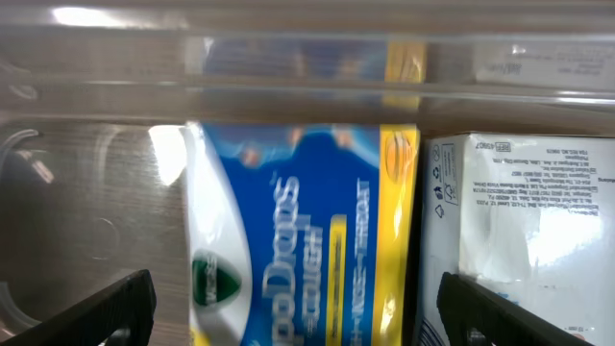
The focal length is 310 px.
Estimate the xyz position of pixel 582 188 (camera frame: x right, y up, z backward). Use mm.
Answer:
(84, -5, -93)

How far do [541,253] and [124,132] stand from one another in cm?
17.3

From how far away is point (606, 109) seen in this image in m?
0.131

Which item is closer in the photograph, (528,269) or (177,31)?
(528,269)

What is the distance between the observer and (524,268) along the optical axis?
96 mm

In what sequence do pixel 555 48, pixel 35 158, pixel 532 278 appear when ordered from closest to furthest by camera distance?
pixel 532 278
pixel 555 48
pixel 35 158

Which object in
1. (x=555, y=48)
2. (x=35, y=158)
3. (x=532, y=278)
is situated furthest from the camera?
(x=35, y=158)

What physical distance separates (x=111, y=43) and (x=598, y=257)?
0.205 m

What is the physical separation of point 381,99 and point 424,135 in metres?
0.024

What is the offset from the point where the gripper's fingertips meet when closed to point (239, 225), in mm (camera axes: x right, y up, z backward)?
(-21, 18, -6)

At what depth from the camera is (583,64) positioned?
13.0cm

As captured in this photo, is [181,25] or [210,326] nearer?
[210,326]

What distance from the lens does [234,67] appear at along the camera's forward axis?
141 millimetres

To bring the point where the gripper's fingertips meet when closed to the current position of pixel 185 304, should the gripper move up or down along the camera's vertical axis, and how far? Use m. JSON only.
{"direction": "down", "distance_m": 0.029}

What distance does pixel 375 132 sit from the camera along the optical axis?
10.0cm

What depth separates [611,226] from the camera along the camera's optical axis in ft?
0.304

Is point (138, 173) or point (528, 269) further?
point (138, 173)

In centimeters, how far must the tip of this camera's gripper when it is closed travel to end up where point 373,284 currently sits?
2.3

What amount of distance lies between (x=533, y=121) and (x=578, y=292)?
72 mm

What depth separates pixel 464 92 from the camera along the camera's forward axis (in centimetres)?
13.5

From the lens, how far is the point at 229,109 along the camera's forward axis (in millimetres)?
143

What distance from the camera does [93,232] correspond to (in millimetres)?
152

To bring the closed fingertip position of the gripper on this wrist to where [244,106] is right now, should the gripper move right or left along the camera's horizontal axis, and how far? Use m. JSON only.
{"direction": "left", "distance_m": 0.027}

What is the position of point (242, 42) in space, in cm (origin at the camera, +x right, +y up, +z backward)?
(-2.8, 5.8, -14.0)

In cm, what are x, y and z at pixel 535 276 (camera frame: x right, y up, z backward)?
(7.2, -3.2, -9.6)

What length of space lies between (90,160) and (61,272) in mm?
59

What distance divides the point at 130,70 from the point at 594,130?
0.208 meters
